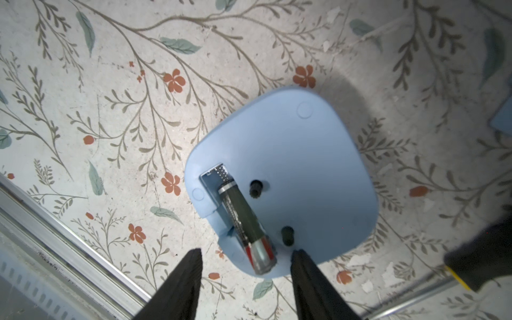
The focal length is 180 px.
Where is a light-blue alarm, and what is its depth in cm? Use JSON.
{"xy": [291, 155], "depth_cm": 8.6}
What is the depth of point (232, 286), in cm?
16.7
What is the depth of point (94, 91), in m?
0.141
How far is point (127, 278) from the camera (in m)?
0.187
